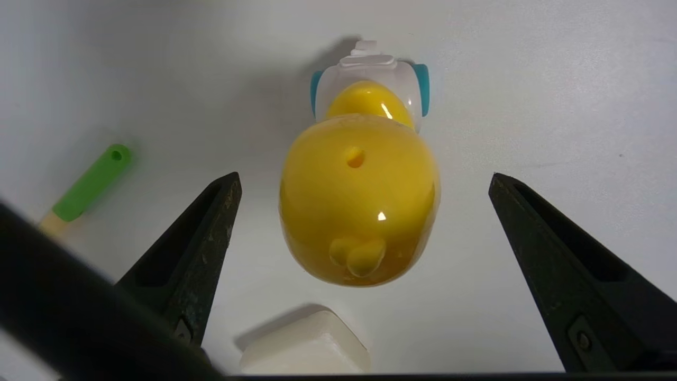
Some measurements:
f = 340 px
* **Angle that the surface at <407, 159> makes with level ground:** 60°
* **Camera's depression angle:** 65°
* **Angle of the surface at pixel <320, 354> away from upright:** 87°
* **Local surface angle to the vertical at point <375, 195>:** 47°
